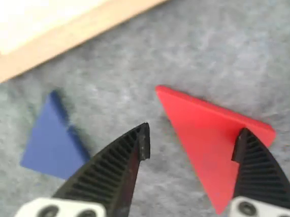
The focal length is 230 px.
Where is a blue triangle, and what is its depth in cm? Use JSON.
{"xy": [49, 140], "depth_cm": 13.3}
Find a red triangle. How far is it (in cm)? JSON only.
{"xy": [213, 143], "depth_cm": 13.3}
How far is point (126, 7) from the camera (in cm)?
10.2
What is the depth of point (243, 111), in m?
0.133
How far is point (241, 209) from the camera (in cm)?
7.3
